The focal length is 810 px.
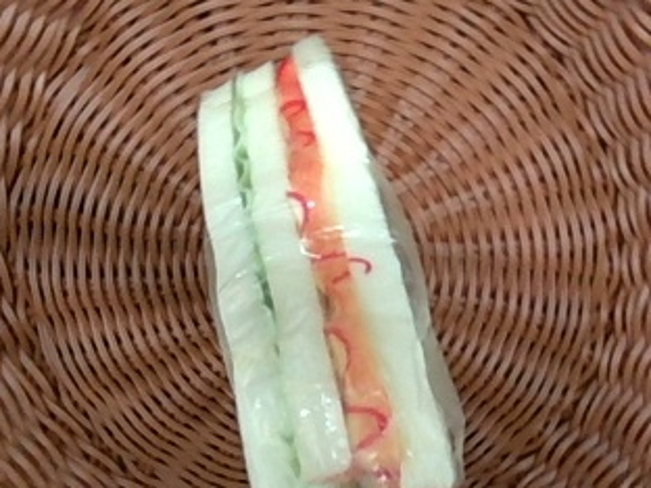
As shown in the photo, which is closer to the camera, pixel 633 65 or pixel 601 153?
pixel 633 65

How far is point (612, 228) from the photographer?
0.928ft

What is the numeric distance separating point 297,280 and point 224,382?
0.334 feet

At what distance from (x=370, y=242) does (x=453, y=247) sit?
0.08 metres

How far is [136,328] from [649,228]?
18.5 centimetres

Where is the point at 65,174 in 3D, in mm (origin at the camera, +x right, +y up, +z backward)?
(-91, 24, -293)

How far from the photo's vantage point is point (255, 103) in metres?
0.25

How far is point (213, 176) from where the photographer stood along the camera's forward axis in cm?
24.1

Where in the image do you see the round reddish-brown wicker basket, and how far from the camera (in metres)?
(616, 180), 0.280 metres

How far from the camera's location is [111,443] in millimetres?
308

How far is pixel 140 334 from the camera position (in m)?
0.30

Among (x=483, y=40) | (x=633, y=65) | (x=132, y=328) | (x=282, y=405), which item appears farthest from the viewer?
(x=132, y=328)

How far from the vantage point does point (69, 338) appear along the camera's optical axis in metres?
0.30

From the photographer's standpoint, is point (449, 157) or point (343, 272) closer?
point (343, 272)

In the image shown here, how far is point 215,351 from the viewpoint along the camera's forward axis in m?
0.30

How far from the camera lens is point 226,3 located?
10.95 inches

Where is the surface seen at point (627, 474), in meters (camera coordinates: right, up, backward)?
(0.102, -0.078, -0.266)

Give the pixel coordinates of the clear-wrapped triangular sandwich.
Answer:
[316, 307]

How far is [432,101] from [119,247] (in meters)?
0.12
